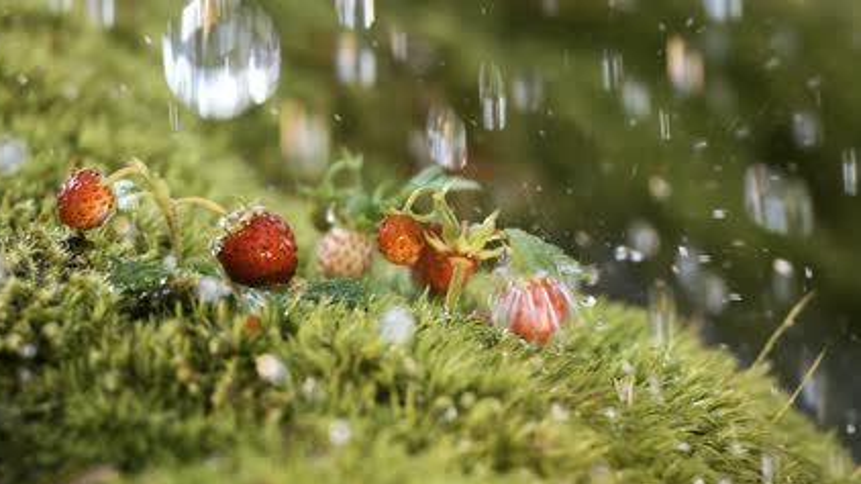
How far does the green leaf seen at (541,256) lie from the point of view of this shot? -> about 22.7 cm
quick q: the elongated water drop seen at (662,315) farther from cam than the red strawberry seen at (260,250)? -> yes
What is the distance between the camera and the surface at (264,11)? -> about 41.0 cm
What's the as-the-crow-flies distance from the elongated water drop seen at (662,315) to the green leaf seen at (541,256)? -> about 7.2 cm
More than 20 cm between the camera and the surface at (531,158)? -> yes
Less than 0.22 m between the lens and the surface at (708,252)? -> no
